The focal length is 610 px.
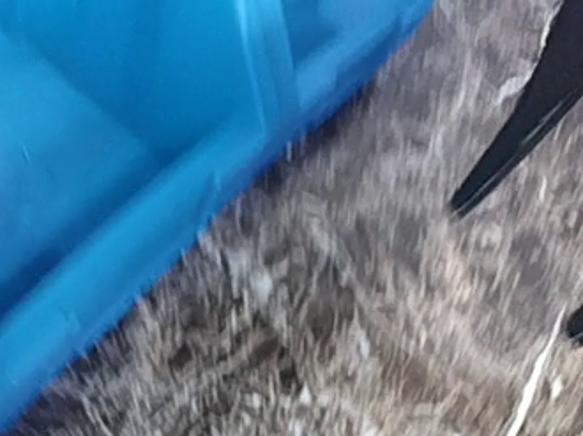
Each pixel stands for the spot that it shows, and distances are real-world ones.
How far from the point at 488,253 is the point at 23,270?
0.745ft

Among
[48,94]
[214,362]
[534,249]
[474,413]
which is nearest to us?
[214,362]

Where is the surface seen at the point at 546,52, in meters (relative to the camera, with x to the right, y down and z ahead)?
(0.065, -0.044, 0.143)

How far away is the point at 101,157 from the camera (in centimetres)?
26.8

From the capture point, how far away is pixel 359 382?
0.249m

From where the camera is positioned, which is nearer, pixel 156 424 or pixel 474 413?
pixel 156 424

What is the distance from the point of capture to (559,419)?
267mm

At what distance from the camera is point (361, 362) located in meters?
0.254

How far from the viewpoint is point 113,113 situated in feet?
0.913

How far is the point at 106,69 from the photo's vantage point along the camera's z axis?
0.260 m

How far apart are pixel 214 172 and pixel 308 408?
3.99 inches

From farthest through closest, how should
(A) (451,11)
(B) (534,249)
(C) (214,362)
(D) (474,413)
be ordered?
(A) (451,11)
(B) (534,249)
(D) (474,413)
(C) (214,362)

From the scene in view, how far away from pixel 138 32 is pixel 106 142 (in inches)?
2.40

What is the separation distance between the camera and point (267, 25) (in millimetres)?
212

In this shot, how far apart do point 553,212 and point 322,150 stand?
148mm

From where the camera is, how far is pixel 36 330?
0.167 m

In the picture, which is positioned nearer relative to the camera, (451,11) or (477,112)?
(477,112)

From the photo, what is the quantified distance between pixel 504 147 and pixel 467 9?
326 mm

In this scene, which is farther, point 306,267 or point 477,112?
point 477,112

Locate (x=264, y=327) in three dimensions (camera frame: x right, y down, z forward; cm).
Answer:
(-1.1, 4.6, 25.0)

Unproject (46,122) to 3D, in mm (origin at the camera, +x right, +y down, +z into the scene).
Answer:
(-115, -47, 269)

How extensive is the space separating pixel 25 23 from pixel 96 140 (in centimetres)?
7.6

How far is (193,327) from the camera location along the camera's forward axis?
0.241 meters
